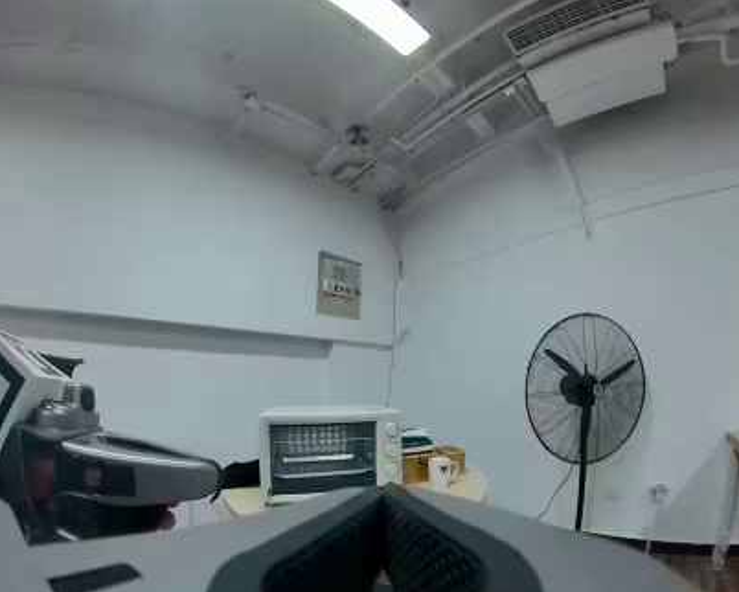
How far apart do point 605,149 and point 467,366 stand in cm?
195.4

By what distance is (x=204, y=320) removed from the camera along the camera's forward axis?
1695 mm

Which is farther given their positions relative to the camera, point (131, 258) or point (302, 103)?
point (302, 103)

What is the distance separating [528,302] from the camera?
1837 mm

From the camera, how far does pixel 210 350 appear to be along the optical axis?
1771 mm

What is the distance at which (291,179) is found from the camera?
2409 mm

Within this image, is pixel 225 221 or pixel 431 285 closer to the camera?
pixel 225 221

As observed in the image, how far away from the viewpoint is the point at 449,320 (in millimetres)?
2331

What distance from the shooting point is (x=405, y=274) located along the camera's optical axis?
9.419 feet

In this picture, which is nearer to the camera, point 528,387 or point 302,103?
point 528,387

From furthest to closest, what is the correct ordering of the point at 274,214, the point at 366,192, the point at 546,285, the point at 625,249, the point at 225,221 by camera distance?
1. the point at 366,192
2. the point at 274,214
3. the point at 225,221
4. the point at 546,285
5. the point at 625,249

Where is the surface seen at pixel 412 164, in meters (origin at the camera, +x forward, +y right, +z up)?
(2.789, 0.429, 1.362)

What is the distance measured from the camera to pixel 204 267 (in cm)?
177.8

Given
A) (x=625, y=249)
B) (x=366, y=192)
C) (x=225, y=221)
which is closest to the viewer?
(x=625, y=249)

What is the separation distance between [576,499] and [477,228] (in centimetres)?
219.4

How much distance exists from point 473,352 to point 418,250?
1202 millimetres

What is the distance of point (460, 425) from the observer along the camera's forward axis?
1990mm

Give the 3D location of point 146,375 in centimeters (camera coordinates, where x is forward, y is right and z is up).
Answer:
(146.4, -144.2, -45.1)

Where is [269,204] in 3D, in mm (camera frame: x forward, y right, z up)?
(2211, -808, 754)

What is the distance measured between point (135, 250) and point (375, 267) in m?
2.008

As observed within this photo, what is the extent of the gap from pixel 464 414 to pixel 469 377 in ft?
0.992

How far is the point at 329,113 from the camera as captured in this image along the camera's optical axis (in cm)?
215.0

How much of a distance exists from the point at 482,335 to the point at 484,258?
0.641 meters
